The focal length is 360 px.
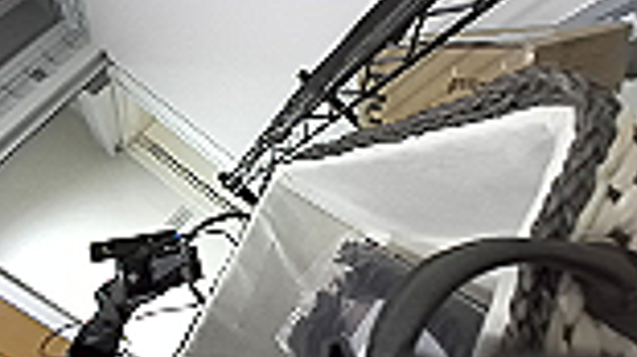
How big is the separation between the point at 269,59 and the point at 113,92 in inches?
48.59

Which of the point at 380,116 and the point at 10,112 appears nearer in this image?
the point at 380,116

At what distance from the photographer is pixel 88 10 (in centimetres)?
125.6

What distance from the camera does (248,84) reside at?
108.5 cm

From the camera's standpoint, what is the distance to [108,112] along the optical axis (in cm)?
193.9

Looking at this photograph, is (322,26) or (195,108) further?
(195,108)

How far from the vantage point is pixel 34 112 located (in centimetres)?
131.8

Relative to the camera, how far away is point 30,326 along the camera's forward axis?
4.108 feet

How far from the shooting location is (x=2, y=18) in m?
1.305

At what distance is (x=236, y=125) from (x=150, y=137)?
5.149ft

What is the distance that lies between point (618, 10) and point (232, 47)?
0.816 metres

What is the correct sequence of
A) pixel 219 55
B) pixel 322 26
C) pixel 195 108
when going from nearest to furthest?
1. pixel 322 26
2. pixel 219 55
3. pixel 195 108

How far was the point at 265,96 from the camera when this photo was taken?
1091 mm

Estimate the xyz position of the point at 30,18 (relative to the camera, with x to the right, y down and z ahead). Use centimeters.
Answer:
(-112.2, -62.6, 134.9)

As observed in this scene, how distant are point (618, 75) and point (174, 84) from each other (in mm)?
1316

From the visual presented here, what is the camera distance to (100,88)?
5.354ft

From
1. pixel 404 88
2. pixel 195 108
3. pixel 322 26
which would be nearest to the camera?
pixel 404 88

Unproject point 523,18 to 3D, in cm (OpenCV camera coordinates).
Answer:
(32.4, -25.4, 58.3)

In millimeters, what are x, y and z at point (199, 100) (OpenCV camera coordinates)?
(-454, -297, 1348)

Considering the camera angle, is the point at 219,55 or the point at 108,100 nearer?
the point at 219,55

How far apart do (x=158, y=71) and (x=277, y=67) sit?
0.650 metres

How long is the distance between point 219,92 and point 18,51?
833mm

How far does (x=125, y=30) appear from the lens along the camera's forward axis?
1.229 meters
